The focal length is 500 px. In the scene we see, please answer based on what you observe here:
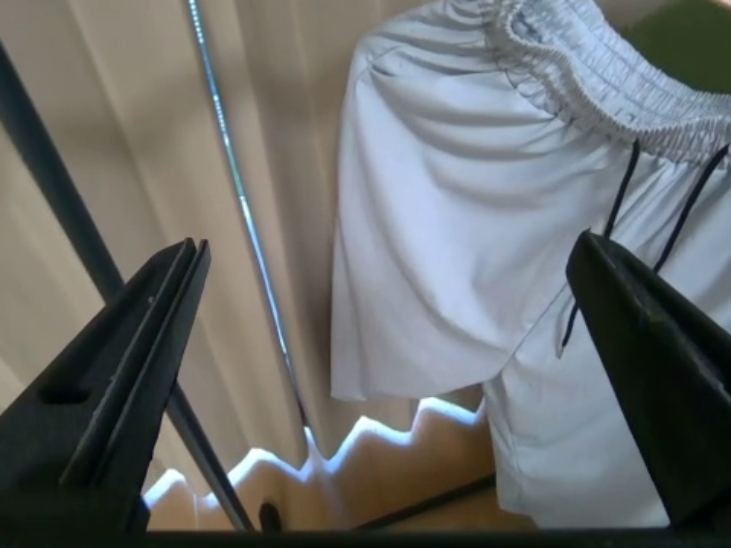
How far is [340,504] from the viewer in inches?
41.50

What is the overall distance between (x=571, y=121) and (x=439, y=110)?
0.310 feet

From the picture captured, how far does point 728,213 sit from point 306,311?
532 mm

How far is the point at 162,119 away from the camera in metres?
0.504

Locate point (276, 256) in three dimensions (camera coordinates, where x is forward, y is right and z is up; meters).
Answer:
(0.645, -0.118, 0.023)

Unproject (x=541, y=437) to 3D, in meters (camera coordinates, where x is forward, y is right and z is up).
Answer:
(0.612, 0.214, -0.201)

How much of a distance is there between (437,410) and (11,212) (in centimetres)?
95.9

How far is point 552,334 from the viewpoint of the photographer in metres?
0.465

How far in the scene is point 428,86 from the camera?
368 mm

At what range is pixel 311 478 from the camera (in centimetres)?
109.3

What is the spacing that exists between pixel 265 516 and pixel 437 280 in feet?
2.574

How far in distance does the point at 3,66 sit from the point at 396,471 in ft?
3.558

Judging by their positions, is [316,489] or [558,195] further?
[316,489]

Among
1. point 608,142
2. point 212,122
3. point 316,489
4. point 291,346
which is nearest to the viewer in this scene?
point 608,142

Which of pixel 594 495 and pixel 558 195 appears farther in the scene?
pixel 594 495

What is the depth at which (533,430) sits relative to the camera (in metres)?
0.596

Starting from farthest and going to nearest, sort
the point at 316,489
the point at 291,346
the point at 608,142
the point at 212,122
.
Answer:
the point at 316,489
the point at 291,346
the point at 212,122
the point at 608,142

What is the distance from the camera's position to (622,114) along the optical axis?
1.048 ft

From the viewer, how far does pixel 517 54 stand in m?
0.321

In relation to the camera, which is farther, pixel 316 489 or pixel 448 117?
pixel 316 489

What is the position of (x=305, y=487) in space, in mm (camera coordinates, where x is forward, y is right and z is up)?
(1081, -135, -471)

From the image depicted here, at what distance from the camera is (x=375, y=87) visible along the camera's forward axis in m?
0.397

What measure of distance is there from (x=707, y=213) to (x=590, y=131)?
0.100 m
